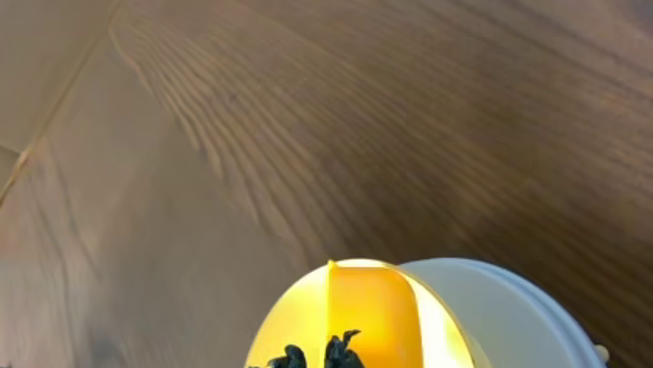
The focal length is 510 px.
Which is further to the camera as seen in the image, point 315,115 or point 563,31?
point 315,115

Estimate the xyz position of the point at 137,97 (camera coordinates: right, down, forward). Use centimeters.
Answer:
(-23.8, -10.9, 62.7)

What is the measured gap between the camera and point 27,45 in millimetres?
761

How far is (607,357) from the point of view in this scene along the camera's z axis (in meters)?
0.214

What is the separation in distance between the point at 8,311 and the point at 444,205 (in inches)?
25.44

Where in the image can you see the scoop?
(373, 333)

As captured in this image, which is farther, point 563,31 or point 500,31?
point 500,31

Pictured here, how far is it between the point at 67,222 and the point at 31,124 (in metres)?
0.284

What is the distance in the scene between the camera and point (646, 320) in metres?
0.213

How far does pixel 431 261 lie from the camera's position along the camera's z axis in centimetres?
24.4

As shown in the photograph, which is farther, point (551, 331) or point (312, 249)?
point (312, 249)

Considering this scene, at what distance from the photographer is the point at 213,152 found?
47.1 centimetres

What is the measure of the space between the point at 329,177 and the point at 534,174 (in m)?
0.142

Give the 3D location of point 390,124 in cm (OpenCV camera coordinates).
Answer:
(4.2, -3.9, 34.5)

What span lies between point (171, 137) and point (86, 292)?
196 mm

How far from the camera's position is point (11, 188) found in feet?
2.747

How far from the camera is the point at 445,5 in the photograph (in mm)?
352

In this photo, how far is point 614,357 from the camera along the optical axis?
21.4 centimetres
